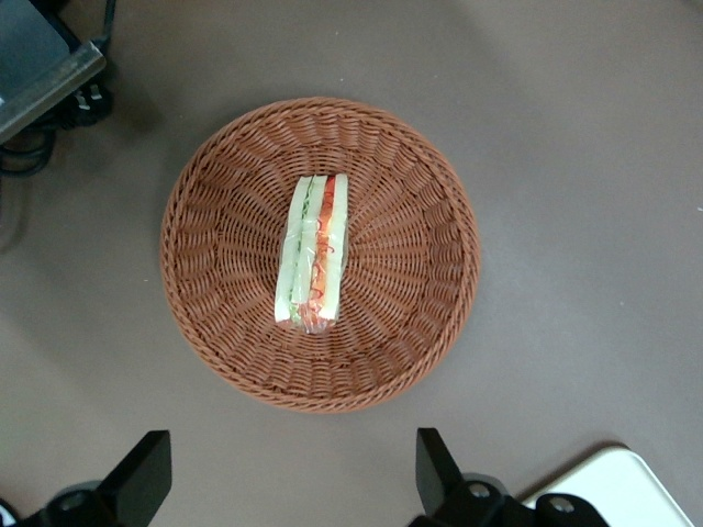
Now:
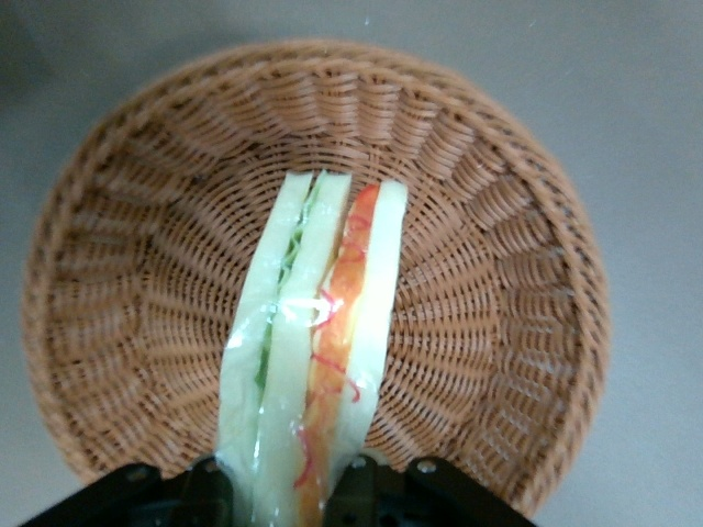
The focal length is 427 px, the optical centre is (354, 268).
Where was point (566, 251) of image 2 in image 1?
[451, 201]
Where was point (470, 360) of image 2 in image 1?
[412, 272]
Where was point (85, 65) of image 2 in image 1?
[180, 111]
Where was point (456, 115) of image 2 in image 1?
[389, 132]
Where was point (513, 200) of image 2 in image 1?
[424, 175]
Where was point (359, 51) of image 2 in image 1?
[336, 102]
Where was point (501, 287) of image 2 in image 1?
[427, 227]
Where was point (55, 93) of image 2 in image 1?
[163, 128]
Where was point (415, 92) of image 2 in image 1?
[367, 122]
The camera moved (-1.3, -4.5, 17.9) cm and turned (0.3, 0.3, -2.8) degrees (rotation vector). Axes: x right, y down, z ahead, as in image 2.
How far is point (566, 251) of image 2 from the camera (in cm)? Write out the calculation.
Same point in image 1: (451, 201)
Lens distortion: small
With the camera's turn undone = (451, 201) rotated by (-0.3, -0.3, 2.8) degrees = (452, 208)
Disparity in x = 452 - 566 = -114 px
Pixels from centre = 452 - 354 = 98 px
Depth = (focal length · move right - pixels from centre · move ahead) / disparity = (427 · (-1.3) - 98 · 17.9) / (-114) = (-555.1 - 1754.2) / (-114) = -2309.3 / (-114) = 20.3 cm
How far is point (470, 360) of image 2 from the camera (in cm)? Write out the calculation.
Same point in image 1: (412, 272)
Lens distortion: small
With the camera's turn undone = (412, 272) rotated by (-0.3, -0.3, 2.8) degrees = (409, 277)
Disparity in y = 277 - 360 = -83 px
Pixels from centre = 277 - 268 = 9 px
Depth = (focal length · move down - pixels from centre · move ahead) / disparity = (427 · (-4.5) - 9 · 17.9) / (-83) = (-1921.5 - 161.1) / (-83) = -2082.6 / (-83) = 25.1 cm
